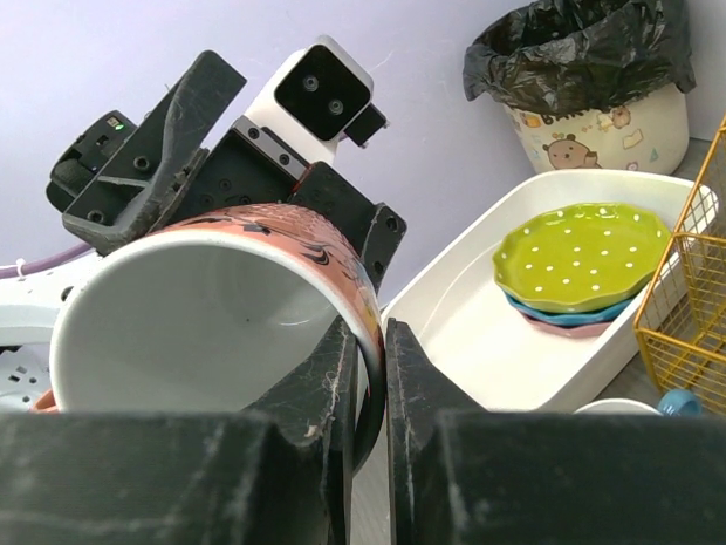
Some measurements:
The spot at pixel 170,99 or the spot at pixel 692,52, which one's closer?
That's the spot at pixel 170,99.
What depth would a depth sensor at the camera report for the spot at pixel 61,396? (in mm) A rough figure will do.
Roughly 127 mm from the viewpoint.
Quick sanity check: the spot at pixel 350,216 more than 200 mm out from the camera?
yes
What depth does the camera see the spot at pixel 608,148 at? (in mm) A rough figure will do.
625 mm, roughly.
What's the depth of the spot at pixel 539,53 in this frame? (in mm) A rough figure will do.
The spot at pixel 539,53 sits about 570 mm away.
